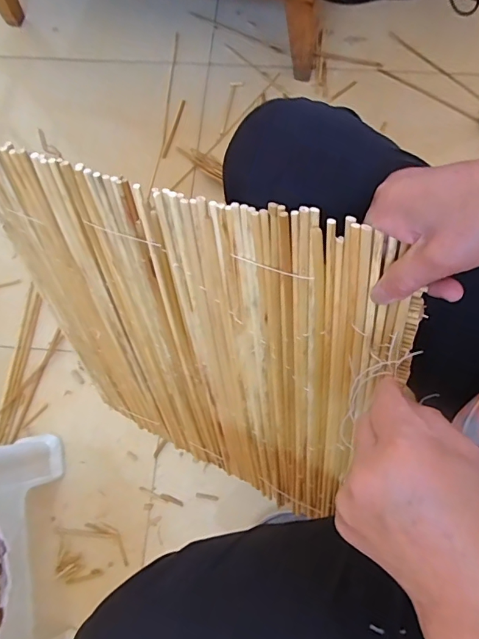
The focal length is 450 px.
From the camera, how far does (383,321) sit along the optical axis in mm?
304

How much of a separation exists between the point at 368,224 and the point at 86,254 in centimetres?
28.0

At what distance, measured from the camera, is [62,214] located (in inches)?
16.42

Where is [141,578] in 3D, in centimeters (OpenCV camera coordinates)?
(-7.5, 20.1, 34.7)

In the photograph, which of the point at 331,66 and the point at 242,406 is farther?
the point at 331,66

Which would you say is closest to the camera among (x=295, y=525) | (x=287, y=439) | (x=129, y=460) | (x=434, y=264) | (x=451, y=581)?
(x=451, y=581)

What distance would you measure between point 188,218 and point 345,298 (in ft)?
0.430

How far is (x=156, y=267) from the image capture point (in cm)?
39.5

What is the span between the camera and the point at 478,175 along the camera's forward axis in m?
0.232

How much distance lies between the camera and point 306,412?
1.323ft

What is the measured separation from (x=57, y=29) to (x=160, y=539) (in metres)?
0.997

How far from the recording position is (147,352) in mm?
504

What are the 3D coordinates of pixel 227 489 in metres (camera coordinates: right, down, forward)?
(-0.018, 0.267, 0.697)

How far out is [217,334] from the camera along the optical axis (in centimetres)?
40.6

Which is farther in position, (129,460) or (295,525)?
(129,460)

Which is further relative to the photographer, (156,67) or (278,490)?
(156,67)

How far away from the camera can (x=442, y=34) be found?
867 mm

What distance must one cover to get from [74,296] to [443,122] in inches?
28.87

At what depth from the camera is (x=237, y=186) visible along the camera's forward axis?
329 mm

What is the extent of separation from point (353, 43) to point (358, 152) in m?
0.747

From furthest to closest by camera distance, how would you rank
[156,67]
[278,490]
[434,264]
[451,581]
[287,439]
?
[156,67]
[278,490]
[287,439]
[434,264]
[451,581]

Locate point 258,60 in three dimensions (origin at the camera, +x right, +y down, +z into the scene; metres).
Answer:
(0.041, -0.506, 0.902)

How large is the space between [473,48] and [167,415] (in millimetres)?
885
